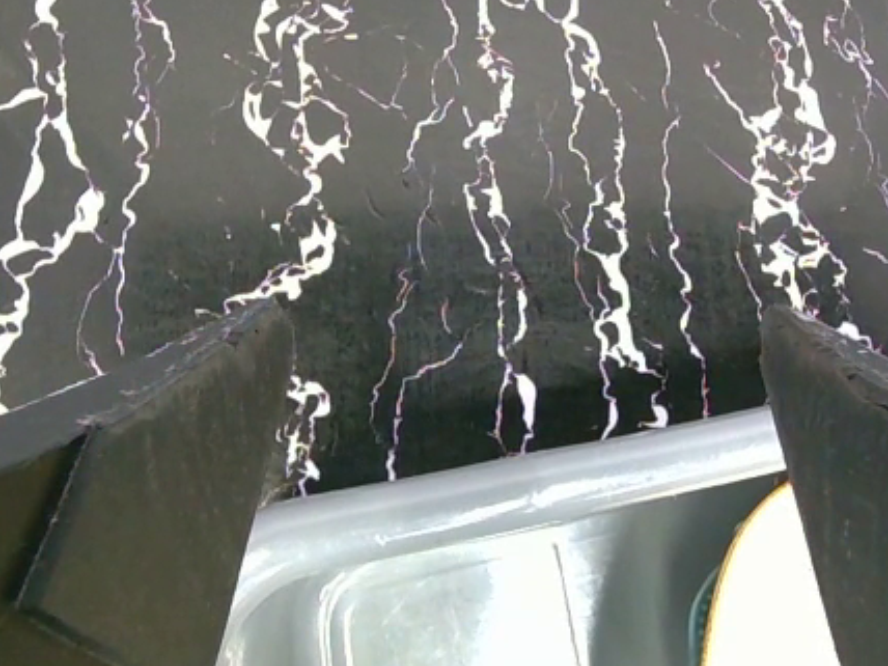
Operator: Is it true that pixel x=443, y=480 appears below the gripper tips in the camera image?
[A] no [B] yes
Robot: [B]
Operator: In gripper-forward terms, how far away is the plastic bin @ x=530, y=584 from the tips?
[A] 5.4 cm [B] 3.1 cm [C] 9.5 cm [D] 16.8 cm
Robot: [B]
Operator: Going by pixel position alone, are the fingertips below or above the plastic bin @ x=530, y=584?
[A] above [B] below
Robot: [A]
